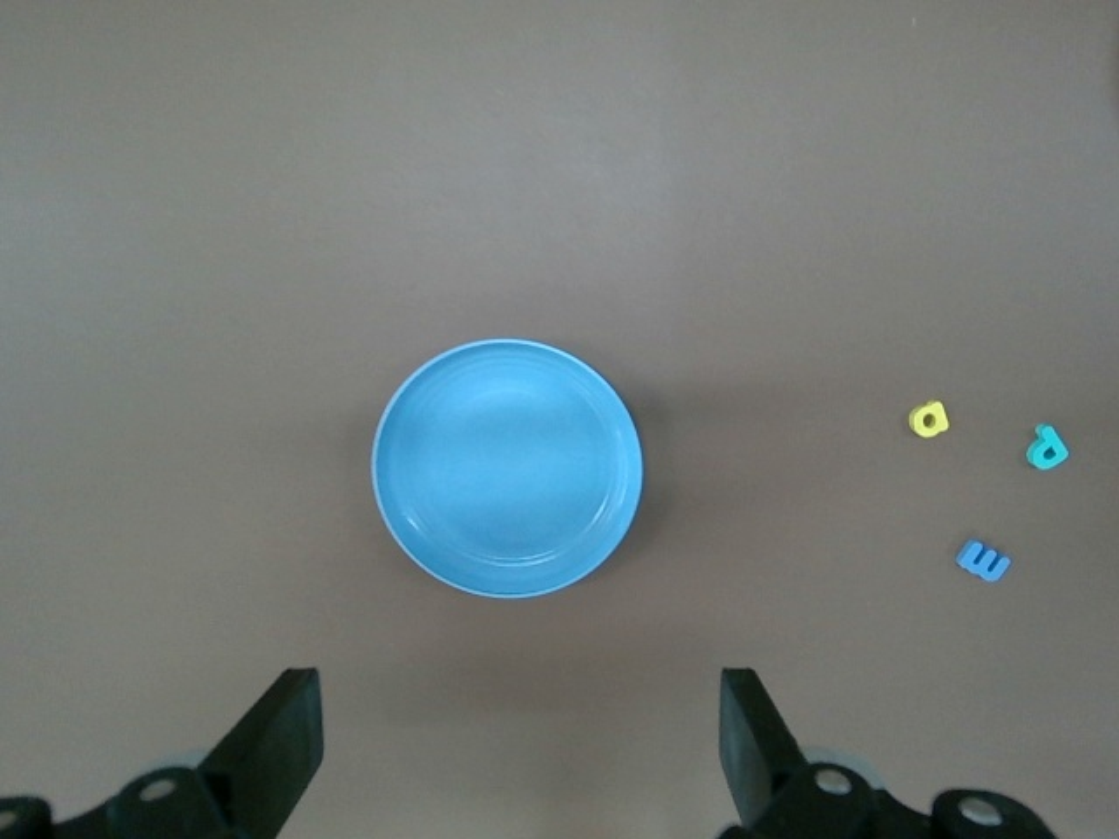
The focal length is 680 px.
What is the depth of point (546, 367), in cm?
49.1
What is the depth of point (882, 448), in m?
0.517
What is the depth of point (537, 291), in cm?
49.1
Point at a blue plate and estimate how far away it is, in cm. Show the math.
Location: (507, 450)
Edges: (373, 468), (640, 468)
Size in pixels = 640 - 373 = 267 px
Physical size ≈ 19.5 cm
Distance from the camera = focal length * physical size / size in pixels = 680 * 19.5 / 267 = 49.7 cm
